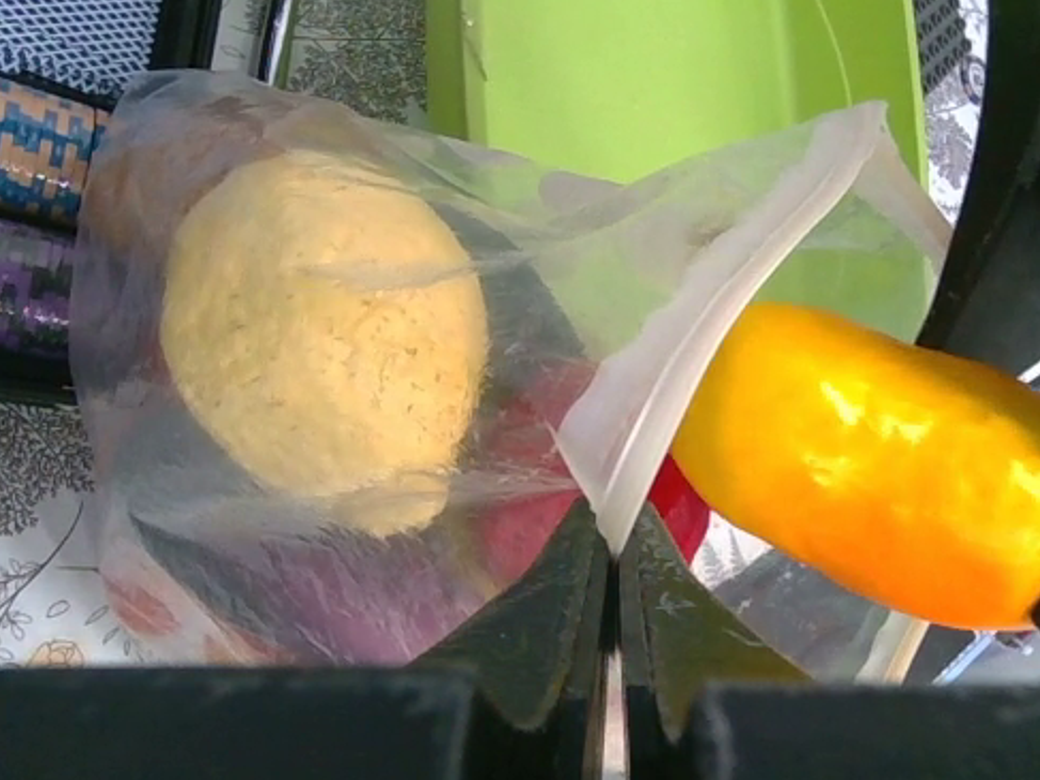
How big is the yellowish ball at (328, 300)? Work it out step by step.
Physical size ≈ 7.4 cm
Opposite edges: (304, 495), (343, 181)
Size in pixels = sqrt((343 - 304)^2 + (495 - 181)^2) = 316 px
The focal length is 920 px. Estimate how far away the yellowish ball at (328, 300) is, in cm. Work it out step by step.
Distance = focal length * physical size / size in pixels = 920 * 7.4 / 316 = 21.5 cm
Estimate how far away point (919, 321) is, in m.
0.233
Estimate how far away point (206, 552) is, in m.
0.231
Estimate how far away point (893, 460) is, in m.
0.175
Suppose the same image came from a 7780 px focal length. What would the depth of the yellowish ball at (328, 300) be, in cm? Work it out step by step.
Distance = focal length * physical size / size in pixels = 7780 * 7.4 / 316 = 182.2 cm
